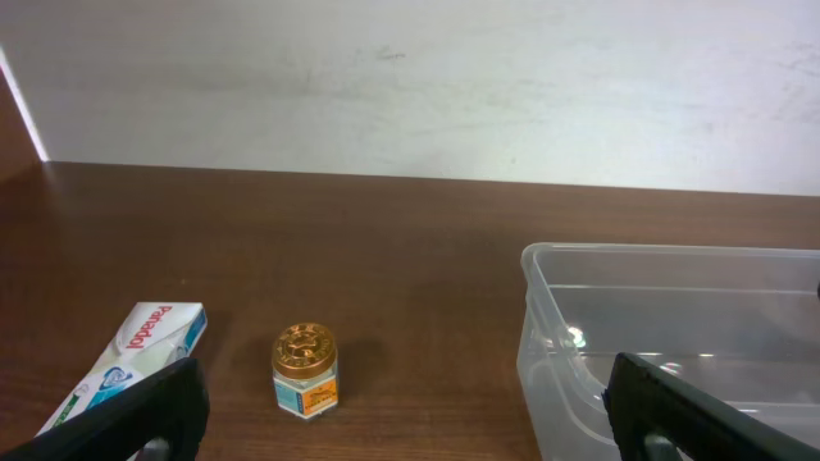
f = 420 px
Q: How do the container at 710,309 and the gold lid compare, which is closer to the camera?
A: the gold lid
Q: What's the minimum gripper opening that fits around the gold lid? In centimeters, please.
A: 3.9 cm
